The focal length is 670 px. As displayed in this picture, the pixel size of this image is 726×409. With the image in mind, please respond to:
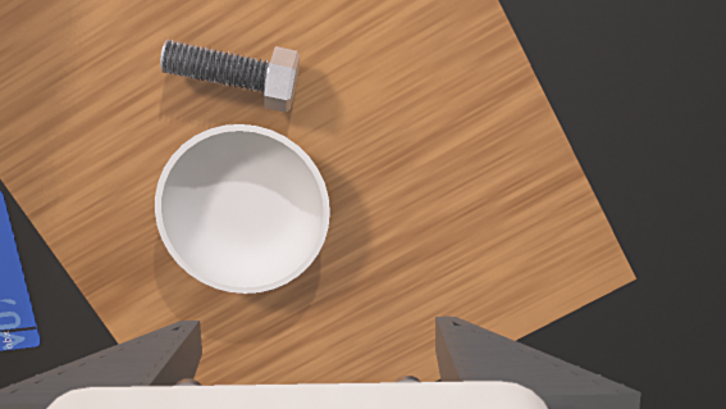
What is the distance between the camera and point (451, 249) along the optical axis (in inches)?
13.67

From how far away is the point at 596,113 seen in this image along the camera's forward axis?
33.1cm

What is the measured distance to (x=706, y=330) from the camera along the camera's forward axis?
0.361m

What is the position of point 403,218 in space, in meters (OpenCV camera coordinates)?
(0.021, 0.007, 0.343)

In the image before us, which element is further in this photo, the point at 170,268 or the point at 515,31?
the point at 170,268

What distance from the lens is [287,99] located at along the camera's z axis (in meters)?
0.302

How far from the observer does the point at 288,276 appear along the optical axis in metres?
0.325

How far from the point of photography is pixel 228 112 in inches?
12.90

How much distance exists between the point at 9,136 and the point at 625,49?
0.992 ft

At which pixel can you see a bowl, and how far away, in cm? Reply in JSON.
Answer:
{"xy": [242, 208], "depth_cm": 33.6}

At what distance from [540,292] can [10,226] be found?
0.900 ft

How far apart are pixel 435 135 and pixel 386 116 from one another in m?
0.026

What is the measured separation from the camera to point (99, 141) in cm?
33.0

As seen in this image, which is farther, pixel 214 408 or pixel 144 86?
pixel 144 86

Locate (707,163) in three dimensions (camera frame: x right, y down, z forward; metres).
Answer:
(0.172, -0.020, 0.339)

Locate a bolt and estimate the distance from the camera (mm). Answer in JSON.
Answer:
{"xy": [237, 71], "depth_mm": 304}

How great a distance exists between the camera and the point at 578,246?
1.142 feet

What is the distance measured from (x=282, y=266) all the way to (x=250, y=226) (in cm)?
2.6

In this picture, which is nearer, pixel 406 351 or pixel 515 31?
pixel 515 31
